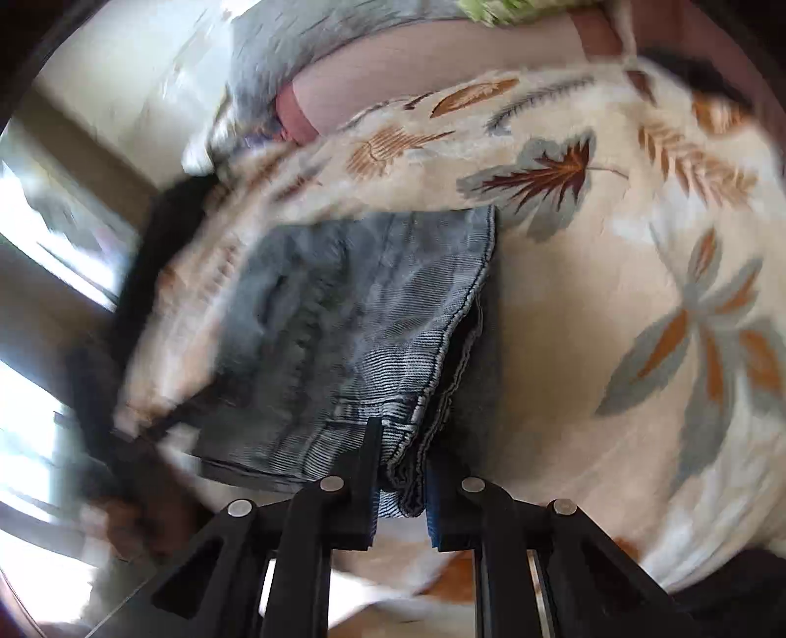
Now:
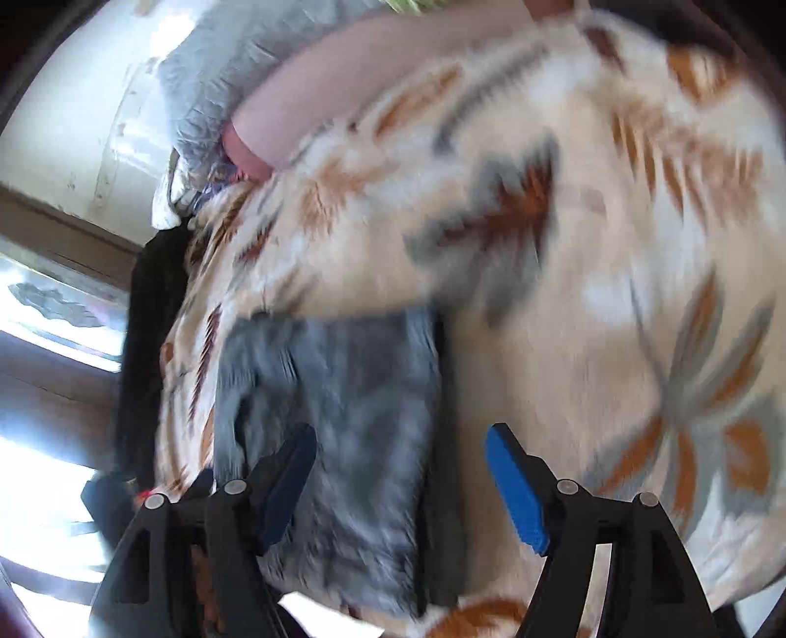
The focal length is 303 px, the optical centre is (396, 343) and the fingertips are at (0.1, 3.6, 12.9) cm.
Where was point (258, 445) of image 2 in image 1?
[290, 312]
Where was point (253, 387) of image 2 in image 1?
[289, 269]
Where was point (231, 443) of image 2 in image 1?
[252, 326]
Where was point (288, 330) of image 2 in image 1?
[338, 222]
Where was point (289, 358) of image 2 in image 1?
[338, 240]
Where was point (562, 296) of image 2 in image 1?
[595, 225]
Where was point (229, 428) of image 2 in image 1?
[251, 313]
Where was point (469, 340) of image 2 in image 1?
[514, 247]
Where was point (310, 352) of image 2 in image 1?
[367, 233]
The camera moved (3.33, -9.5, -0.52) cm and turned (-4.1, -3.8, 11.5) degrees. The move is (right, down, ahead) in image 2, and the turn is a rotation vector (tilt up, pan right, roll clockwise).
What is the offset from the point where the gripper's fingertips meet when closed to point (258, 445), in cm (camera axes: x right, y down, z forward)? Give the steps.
In image 1: (290, 312)
Lens distortion: too large to triangulate
Depth by eye ~ 19.6 cm
Right of the camera ~ -10.1 cm
Down from the camera ~ 7.5 cm
Offset = (right, down, depth) - fingertips = (-10.1, 7.5, 19.6) - (0.1, 3.6, 12.9) = (-10.2, 3.9, 6.7) cm
Would the fingertips close on that exact spot? no
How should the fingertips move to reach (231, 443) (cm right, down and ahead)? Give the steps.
In image 1: (252, 326)
Lens distortion: too large to triangulate
Depth by eye ~ 20.4 cm
Right of the camera ~ -13.0 cm
Down from the camera ~ 8.0 cm
Offset = (right, down, depth) - fingertips = (-13.0, 8.0, 20.4) - (0.1, 3.6, 12.9) = (-13.1, 4.4, 7.5) cm
Would the fingertips close on that exact spot? no
